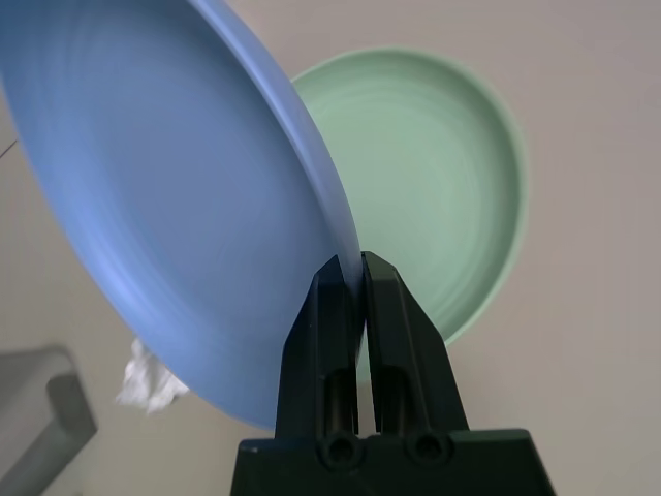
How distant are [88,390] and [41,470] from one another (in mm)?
65

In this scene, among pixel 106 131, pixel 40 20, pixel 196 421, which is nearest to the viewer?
pixel 40 20

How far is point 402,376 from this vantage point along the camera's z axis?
8.1cm

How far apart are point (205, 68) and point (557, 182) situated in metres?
0.182

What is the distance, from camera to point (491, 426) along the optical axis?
0.655ft

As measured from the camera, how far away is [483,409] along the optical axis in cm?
20.1

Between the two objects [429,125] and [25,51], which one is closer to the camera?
[25,51]

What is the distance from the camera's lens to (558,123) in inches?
8.60

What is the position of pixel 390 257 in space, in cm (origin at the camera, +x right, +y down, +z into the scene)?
(3.8, 0.7, 23.7)

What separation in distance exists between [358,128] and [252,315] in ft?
0.484

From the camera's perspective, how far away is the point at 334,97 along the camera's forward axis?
0.891 feet

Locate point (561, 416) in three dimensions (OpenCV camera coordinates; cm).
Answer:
(11.0, 8.0, 18.8)

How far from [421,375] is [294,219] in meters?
0.075

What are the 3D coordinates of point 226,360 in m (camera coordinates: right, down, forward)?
(-0.045, 0.052, 0.185)

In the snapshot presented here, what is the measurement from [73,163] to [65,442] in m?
0.236

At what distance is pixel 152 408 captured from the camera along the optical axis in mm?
282

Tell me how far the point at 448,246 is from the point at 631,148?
101mm

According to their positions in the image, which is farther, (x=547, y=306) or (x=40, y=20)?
(x=547, y=306)

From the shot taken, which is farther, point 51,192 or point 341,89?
point 341,89

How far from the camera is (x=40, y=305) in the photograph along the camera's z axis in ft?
1.169

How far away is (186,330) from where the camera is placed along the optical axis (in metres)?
0.198

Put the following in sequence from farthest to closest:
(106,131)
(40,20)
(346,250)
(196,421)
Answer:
(196,421) → (106,131) → (40,20) → (346,250)

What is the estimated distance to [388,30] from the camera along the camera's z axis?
27.7 centimetres
